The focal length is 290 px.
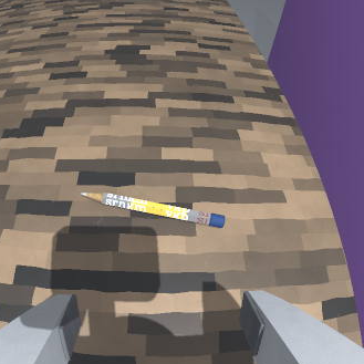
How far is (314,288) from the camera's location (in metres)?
0.201

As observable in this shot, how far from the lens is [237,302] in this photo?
0.621 ft

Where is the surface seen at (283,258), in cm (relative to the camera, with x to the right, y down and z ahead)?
(8.2, 5.9, 21.4)

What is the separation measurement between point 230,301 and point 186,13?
496 millimetres

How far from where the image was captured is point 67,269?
18.7 centimetres

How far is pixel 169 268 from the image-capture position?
0.652 ft

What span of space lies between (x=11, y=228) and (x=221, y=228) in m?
0.169

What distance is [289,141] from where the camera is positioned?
29.5 cm

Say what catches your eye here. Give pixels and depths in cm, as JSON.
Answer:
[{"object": "pencil", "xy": [158, 208], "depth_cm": 21.6}]

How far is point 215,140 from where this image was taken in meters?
0.280

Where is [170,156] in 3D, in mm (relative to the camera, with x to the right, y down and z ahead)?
(-10, -23, 261)

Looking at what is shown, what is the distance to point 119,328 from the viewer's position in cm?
16.8

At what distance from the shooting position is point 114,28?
416 millimetres
